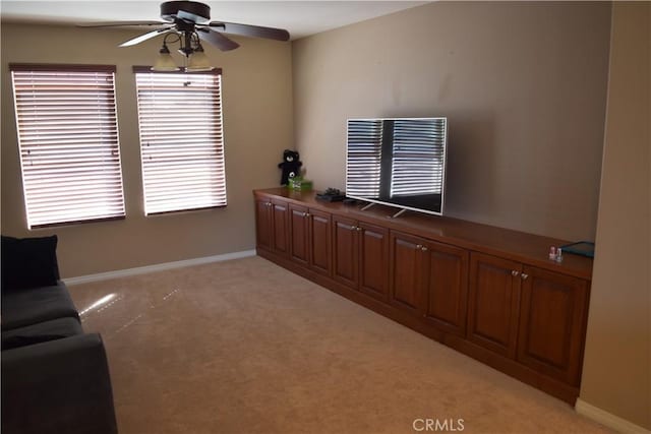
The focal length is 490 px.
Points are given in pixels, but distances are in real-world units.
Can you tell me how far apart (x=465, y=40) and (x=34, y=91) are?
3776mm

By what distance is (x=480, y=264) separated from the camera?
3.09m

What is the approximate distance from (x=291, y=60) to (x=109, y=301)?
3.29 m

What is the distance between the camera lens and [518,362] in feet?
9.70

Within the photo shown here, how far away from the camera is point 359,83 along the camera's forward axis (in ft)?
15.6

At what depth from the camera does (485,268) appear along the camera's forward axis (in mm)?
3061

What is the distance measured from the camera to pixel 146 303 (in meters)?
4.31

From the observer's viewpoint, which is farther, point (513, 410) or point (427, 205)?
point (427, 205)

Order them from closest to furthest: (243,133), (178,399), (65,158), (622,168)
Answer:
(622,168), (178,399), (65,158), (243,133)

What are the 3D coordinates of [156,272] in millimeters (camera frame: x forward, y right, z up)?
(5172, -1785, -590)

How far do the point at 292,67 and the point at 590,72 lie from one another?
3538mm

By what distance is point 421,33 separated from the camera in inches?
158

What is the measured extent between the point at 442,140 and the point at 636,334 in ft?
5.69

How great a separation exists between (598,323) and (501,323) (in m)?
0.62

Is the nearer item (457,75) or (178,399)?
(178,399)

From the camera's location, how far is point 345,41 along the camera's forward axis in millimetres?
4859

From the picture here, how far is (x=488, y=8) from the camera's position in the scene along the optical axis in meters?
3.46

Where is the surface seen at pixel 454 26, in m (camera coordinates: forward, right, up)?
(3.72, 0.98, 1.44)

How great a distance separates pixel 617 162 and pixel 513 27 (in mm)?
1403

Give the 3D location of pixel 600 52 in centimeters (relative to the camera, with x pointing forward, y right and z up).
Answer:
(287, 161, 96)

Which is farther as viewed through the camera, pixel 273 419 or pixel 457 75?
pixel 457 75

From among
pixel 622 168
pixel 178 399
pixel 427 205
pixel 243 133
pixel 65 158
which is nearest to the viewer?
pixel 622 168

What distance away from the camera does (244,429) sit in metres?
2.52
